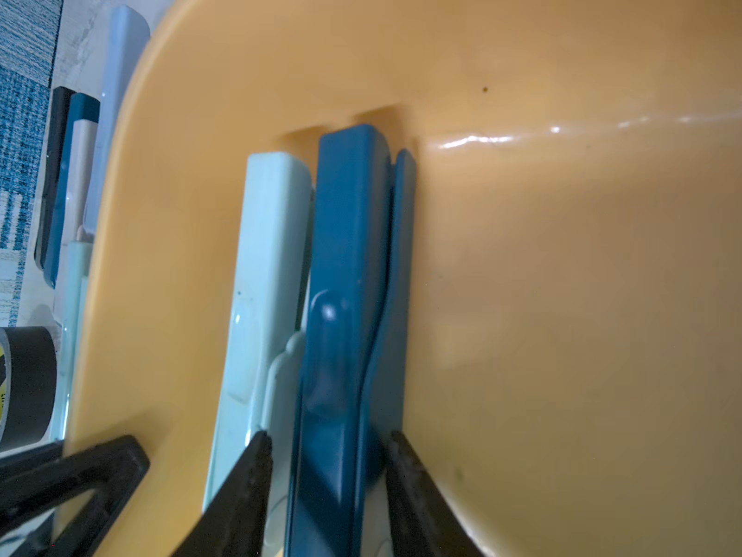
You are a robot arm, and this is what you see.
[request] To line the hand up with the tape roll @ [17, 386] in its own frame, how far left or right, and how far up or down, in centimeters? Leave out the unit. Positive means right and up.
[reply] [-27.3, -11.4]
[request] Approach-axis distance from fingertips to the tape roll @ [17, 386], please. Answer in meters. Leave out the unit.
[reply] 0.139
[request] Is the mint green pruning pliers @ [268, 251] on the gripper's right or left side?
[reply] left
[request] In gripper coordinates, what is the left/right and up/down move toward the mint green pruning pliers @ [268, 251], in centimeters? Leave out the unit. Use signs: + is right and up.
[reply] [-2.3, 4.5]
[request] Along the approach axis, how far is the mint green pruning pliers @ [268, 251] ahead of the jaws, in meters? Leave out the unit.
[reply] 0.041
